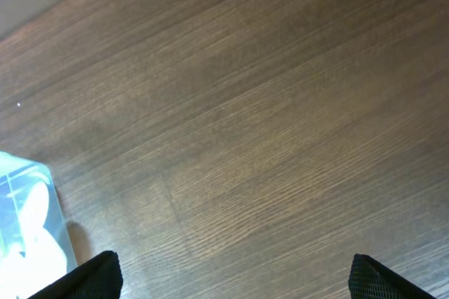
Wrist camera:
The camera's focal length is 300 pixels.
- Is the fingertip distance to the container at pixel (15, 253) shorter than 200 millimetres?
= No
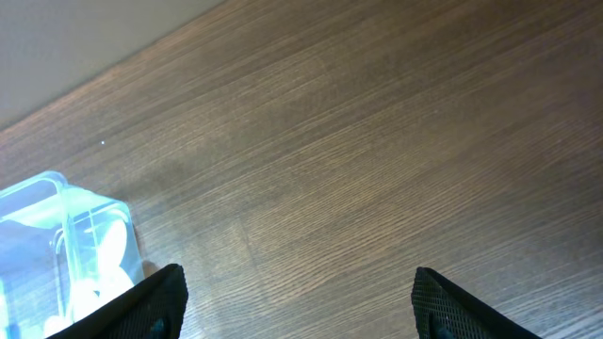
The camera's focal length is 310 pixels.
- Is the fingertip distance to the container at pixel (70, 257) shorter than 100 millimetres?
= No
